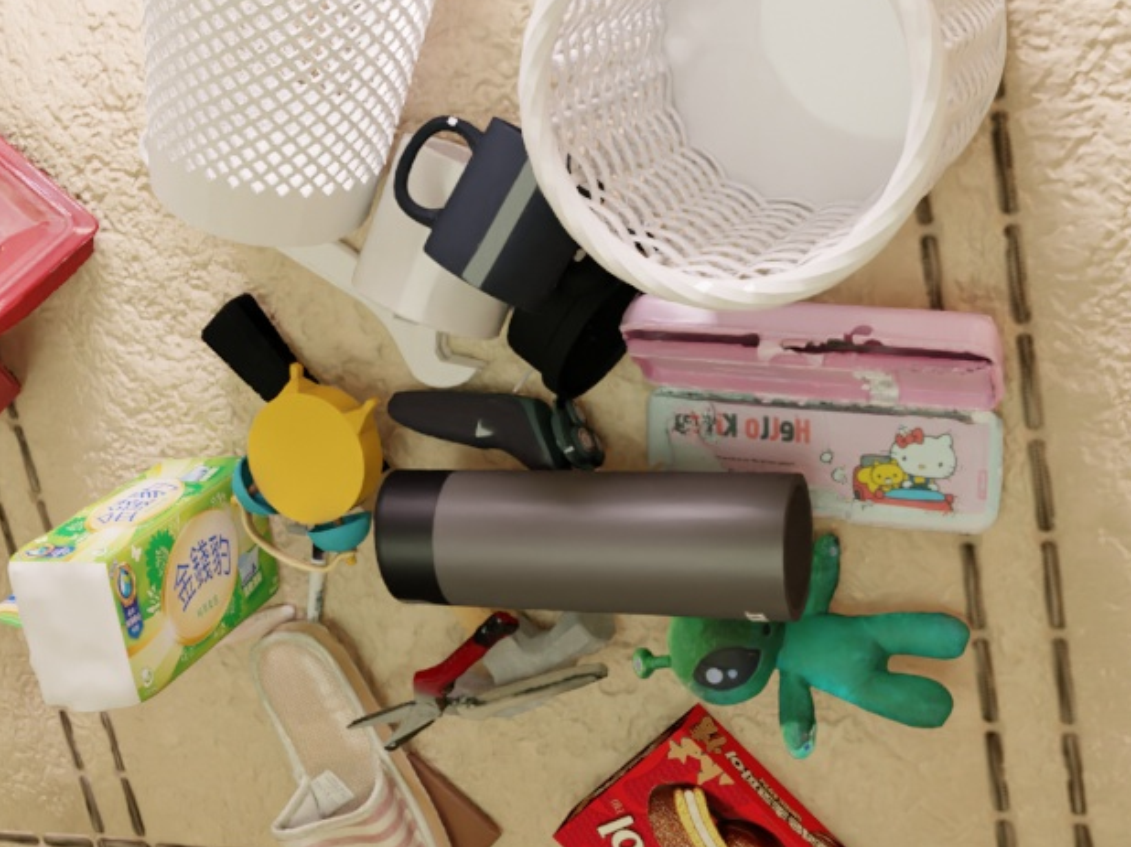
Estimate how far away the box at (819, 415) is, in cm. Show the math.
Opposite edges: (647, 406), (1004, 428)
True size parallel to the image plane ≈ 19.8 cm
Size in pixels = √((1004 − 647)² + (428 − 406)²) = 358 px
Focal length ≈ 1680 px
Distance from the camera = focal length × true size ÷ size in pixels = 1680 × 19.8 ÷ 358 = 92.9 cm
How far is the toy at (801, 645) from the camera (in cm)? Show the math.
Opposite edges: (634, 662), (968, 628)
True size parallel to the image plane ≈ 19.6 cm
Size in pixels = √((968 − 634)² + (662 − 628)²) = 336 px
Distance from the camera = focal length × true size ÷ size in pixels = 1680 × 19.6 ÷ 336 = 98.0 cm
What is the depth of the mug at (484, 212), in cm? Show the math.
Opposite edges: (435, 117), (531, 309)
True size parallel to the image plane ≈ 11.2 cm
Size in pixels = √((531 − 435)² + (309 − 117)²) = 215 px
Distance from the camera = focal length × true size ÷ size in pixels = 1680 × 11.2 ÷ 215 = 87.5 cm
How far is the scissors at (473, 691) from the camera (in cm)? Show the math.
Opposite edges: (350, 721), (608, 635)
True size parallel to the image plane ≈ 17.2 cm
Size in pixels = √((608 − 350)² + (721 − 635)²) = 272 px
Distance from the camera = focal length × true size ÷ size in pixels = 1680 × 17.2 ÷ 272 = 106.2 cm
